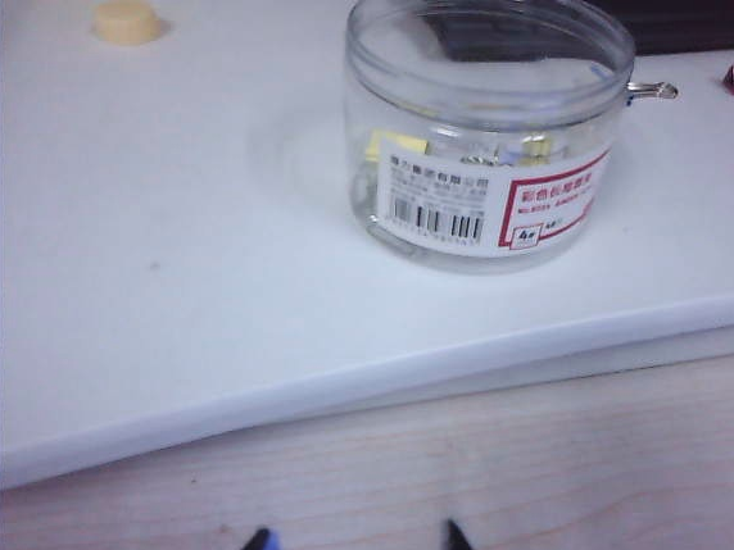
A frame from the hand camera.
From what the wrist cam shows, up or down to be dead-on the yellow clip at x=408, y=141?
Up
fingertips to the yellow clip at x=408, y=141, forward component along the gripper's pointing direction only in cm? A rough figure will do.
12 cm
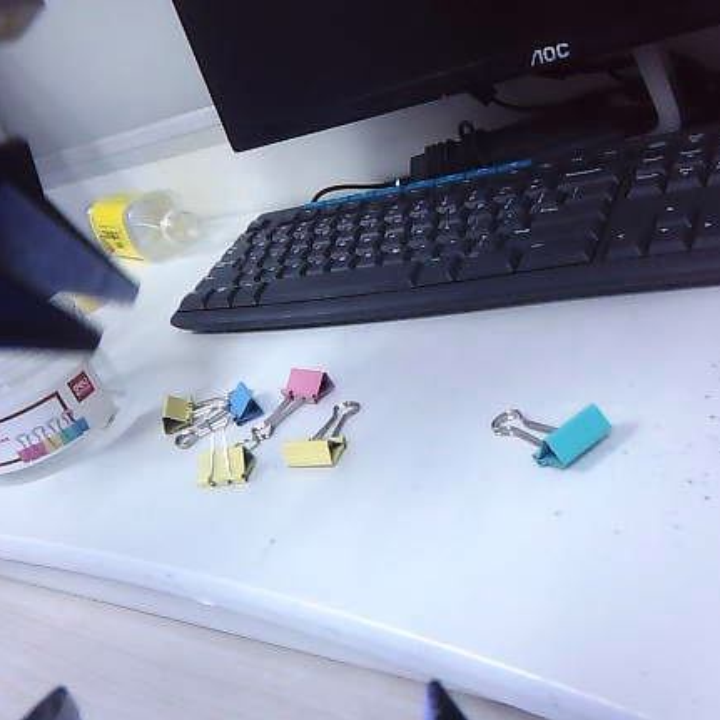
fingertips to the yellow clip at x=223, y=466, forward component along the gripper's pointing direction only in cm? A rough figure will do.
23 cm
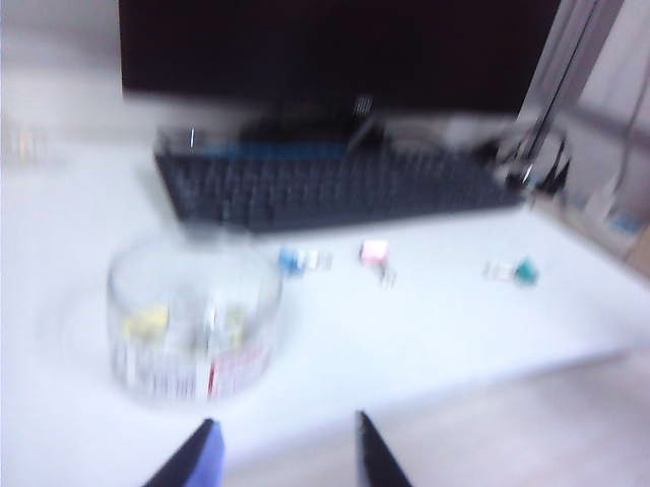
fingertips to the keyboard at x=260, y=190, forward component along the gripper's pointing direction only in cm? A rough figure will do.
37 cm
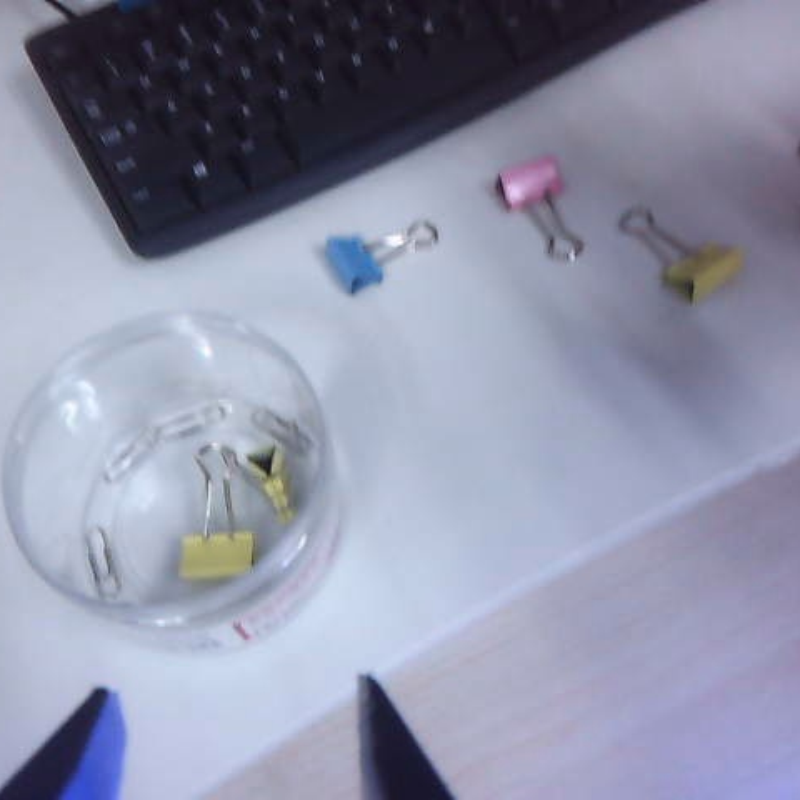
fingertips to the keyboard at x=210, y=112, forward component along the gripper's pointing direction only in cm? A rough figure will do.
30 cm
